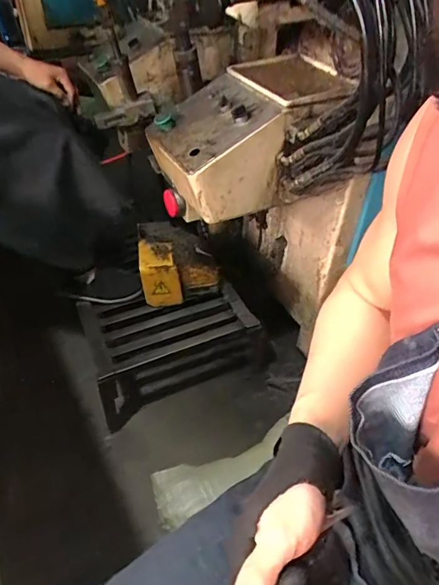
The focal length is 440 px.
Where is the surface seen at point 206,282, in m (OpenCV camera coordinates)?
(-0.038, -0.030, 1.297)

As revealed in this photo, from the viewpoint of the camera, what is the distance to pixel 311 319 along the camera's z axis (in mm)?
1371

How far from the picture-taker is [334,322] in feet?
1.515

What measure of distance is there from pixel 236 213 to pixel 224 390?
0.668 meters

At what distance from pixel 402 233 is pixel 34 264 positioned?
107.4 centimetres

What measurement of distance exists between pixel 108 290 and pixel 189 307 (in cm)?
25.4

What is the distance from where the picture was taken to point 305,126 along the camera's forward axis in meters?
0.857

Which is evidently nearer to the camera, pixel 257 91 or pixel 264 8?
pixel 264 8

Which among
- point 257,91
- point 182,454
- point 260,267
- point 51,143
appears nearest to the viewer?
point 257,91

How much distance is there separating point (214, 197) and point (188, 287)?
0.448m

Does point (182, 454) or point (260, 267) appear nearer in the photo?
point (182, 454)

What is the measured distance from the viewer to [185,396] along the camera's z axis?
137.1 centimetres

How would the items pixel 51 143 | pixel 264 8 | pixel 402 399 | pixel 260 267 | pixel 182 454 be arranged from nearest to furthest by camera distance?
pixel 402 399 → pixel 264 8 → pixel 51 143 → pixel 182 454 → pixel 260 267

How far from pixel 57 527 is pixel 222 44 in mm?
1402

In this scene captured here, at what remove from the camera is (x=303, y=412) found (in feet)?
1.238

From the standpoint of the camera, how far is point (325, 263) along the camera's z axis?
1.216 meters

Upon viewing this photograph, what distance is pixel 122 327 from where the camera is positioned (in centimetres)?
123.1

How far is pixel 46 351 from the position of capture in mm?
1248

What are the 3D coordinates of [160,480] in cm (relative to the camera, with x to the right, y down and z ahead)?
(-8.9, 28.4, 66.7)

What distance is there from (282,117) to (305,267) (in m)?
0.544

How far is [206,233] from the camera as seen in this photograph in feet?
4.439

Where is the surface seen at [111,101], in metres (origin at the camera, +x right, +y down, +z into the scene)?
(-0.302, -0.538, 1.236)
